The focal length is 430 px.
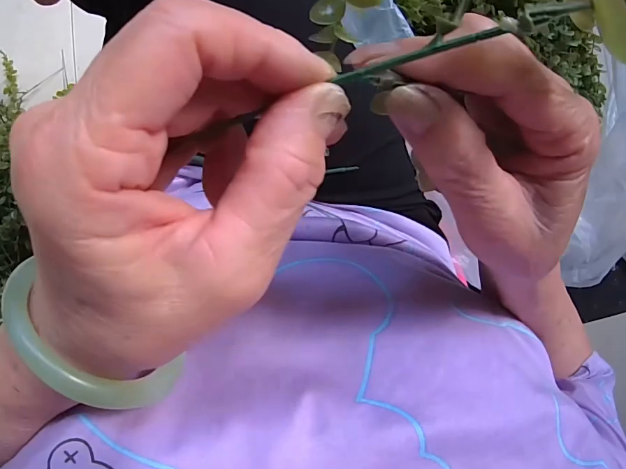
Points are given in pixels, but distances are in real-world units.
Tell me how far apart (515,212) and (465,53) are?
5.5 centimetres

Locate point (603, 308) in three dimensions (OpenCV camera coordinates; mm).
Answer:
(695, 153, 831)

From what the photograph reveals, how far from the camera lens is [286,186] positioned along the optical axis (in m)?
0.101

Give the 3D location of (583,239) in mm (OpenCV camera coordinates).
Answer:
(282, 0, 378)

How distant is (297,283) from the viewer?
216mm

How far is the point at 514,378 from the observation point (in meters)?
0.177

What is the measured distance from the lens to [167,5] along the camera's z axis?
0.242 feet

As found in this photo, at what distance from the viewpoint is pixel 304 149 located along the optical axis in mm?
102

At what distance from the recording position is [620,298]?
845 mm

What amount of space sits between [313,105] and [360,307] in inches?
4.94

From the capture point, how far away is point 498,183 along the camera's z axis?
0.419 ft

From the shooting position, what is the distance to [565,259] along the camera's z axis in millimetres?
376

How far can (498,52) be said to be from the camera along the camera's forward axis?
0.349 feet

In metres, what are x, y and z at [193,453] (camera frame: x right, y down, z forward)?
(-0.043, 0.083, 0.142)
